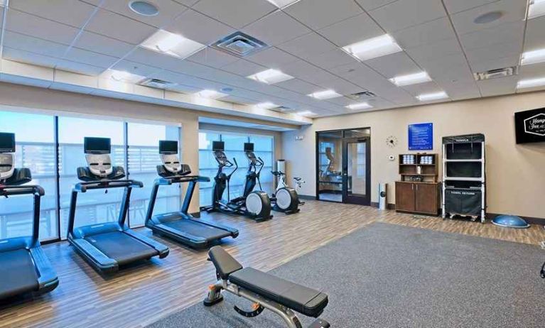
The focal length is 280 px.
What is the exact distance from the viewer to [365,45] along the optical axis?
3.87 metres

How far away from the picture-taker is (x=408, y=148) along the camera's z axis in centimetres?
802

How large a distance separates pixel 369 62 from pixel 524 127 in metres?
4.58

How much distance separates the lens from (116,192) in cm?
622

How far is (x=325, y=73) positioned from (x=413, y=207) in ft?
15.7

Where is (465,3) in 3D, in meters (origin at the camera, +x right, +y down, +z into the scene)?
(1.92, -1.60, 2.76)

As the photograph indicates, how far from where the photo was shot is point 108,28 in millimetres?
3209

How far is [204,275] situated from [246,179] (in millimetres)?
4544

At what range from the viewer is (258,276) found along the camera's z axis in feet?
8.65

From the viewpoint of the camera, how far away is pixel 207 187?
28.8 ft

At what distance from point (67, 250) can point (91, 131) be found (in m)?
2.43

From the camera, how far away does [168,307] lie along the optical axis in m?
2.93

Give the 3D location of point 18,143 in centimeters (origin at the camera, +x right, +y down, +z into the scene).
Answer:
(-450, -37, 492)

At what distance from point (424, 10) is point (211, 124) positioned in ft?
22.5

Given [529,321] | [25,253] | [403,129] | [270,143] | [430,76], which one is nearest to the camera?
[529,321]

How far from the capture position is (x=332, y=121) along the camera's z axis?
9648 millimetres

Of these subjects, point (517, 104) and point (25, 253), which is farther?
point (517, 104)

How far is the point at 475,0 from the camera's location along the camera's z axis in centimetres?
272

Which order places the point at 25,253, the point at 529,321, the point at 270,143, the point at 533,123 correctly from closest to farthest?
the point at 529,321 → the point at 25,253 → the point at 533,123 → the point at 270,143

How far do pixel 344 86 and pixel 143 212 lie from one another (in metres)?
5.48

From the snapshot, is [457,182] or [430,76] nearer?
[430,76]

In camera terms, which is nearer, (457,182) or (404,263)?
(404,263)

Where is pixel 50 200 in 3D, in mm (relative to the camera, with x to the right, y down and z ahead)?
(-4253, 702, 5316)
